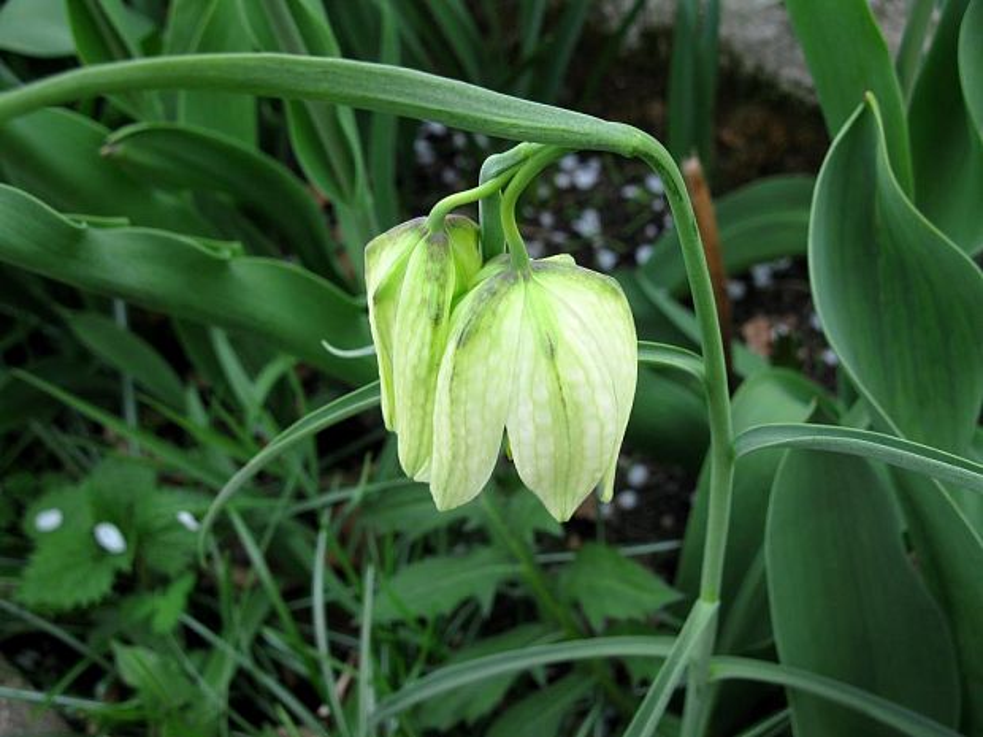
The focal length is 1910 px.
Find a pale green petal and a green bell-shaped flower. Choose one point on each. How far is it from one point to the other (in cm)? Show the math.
Pale green petal: pixel (571, 385), depth ≈ 27.5 cm
Green bell-shaped flower: pixel (535, 384), depth ≈ 27.5 cm
Offset in the image plane ≈ 0.5 cm
Depth offset = 27.5 - 27.5 = 0.0 cm
Straight-line distance = sqrt(offset in the image plane^2 + depth offset^2) = sqrt(0.5^2 + 0.0^2) = 0.5 cm
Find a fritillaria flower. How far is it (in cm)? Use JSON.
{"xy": [416, 320], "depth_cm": 27.7}
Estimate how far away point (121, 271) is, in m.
0.38
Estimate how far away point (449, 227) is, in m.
0.28
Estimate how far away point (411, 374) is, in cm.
28.0
